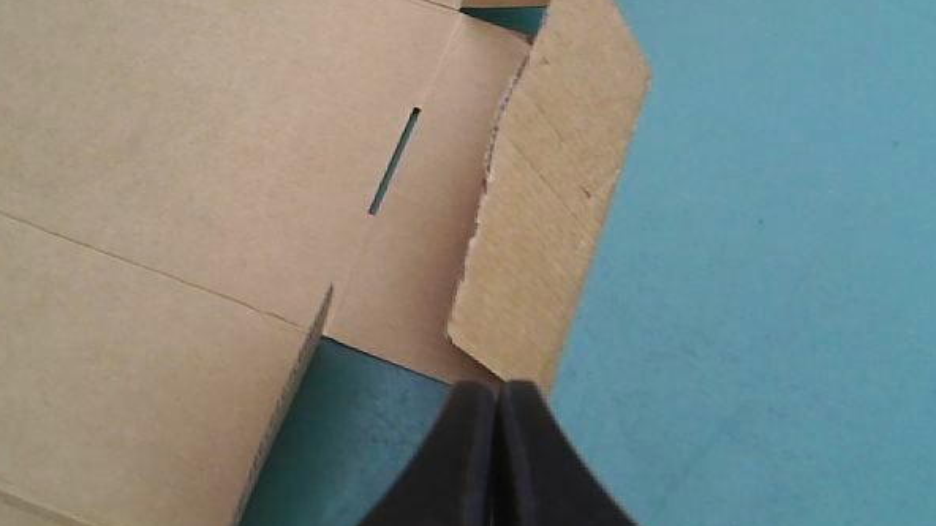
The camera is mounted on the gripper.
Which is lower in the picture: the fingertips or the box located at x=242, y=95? the fingertips
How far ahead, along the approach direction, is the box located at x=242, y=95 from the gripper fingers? approximately 27.5 cm
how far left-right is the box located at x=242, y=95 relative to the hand 11.9 cm to the left
